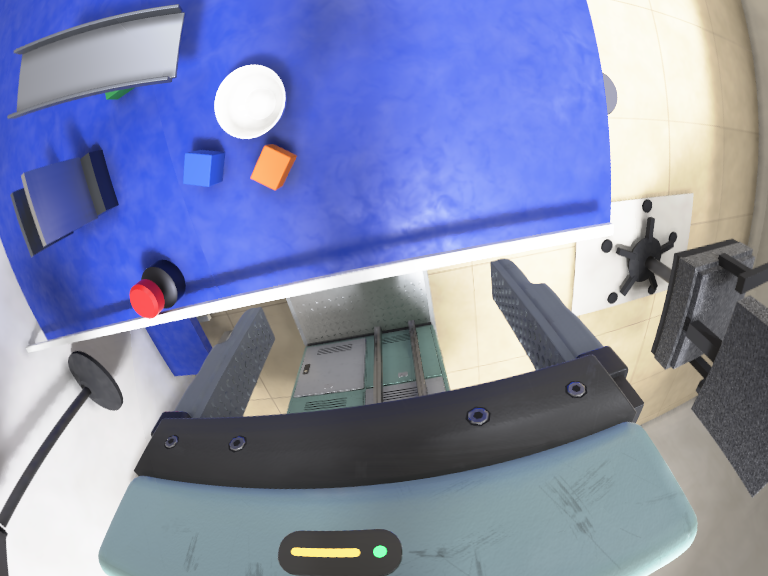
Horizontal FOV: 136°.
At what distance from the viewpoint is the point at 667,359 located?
961 mm

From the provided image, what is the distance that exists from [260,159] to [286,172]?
45 mm

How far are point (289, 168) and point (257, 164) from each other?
1.99 inches

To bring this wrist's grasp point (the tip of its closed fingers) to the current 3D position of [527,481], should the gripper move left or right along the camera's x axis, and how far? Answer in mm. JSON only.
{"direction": "right", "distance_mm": 26}

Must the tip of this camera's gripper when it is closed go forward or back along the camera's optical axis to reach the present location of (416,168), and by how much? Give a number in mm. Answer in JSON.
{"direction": "forward", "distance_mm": 319}

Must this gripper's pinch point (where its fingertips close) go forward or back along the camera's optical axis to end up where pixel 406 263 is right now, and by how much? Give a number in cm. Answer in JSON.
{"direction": "forward", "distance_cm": 31.9}

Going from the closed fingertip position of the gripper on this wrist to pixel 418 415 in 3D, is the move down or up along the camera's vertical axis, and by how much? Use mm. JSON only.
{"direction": "down", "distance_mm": 18}

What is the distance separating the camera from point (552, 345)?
0.086 metres

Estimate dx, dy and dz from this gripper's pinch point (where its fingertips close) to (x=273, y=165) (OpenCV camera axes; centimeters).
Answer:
(-15.5, -18.3, 27.3)

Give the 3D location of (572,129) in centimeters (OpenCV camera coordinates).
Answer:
(31.5, -26.5, 43.4)

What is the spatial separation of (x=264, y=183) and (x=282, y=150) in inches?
2.22

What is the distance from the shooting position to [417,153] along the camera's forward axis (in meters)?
0.460

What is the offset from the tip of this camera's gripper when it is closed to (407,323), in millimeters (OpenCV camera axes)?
(101, 140, 1186)

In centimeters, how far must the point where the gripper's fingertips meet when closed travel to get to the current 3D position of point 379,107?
38.7

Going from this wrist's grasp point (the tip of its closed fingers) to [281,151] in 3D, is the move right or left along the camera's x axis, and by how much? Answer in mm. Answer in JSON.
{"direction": "left", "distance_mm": 145}

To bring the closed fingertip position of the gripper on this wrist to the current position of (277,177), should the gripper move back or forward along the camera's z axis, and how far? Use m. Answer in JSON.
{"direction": "forward", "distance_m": 0.281}

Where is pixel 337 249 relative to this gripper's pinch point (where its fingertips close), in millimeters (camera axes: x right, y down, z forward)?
(-73, -70, 377)

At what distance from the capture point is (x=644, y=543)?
0.079ft

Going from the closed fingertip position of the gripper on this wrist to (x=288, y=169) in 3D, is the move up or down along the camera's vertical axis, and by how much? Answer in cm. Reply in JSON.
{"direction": "up", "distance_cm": 18.4}

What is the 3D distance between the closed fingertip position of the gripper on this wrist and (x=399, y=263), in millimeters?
323
